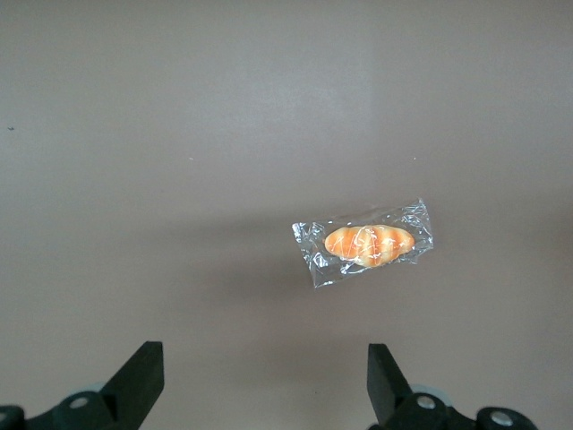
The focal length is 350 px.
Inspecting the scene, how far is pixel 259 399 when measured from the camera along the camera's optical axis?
58.4 centimetres

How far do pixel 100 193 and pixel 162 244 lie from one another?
0.384 ft

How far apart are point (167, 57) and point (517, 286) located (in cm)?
63.9

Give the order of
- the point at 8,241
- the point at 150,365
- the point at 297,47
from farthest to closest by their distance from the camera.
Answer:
the point at 8,241 > the point at 297,47 > the point at 150,365

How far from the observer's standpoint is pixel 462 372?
23.09 inches

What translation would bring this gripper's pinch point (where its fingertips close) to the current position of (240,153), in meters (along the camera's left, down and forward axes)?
(0.059, -0.149, 0.345)

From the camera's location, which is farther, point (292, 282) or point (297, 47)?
point (292, 282)

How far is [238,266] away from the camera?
21.28 inches

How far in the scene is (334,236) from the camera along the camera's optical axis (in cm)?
51.4

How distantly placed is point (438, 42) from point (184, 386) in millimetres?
658

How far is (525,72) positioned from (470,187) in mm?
178

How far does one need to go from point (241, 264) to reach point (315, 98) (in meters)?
0.27

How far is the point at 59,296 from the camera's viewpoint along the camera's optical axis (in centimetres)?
54.1

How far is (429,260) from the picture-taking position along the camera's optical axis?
0.55 meters

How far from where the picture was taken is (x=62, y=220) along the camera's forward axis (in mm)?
520

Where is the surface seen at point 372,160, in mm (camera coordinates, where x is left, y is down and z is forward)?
(-124, -88, 515)

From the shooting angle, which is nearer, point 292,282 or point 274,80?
point 274,80

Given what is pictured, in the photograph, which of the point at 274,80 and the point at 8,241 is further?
the point at 8,241

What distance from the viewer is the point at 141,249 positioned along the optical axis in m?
0.53

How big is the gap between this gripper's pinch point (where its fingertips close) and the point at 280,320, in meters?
0.41

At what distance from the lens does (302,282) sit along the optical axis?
0.55 meters

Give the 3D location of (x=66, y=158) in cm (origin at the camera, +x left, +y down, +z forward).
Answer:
(32.4, -9.0, 50.3)

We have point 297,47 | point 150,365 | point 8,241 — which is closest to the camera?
point 150,365

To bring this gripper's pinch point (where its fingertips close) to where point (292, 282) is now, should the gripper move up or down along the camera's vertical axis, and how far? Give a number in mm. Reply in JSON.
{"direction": "down", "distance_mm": 46}

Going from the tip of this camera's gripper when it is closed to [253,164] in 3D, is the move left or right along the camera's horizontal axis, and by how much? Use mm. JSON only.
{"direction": "left", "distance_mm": 40}

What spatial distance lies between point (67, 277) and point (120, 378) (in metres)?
0.51

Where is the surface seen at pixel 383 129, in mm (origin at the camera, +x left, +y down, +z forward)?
(-138, -132, 507)
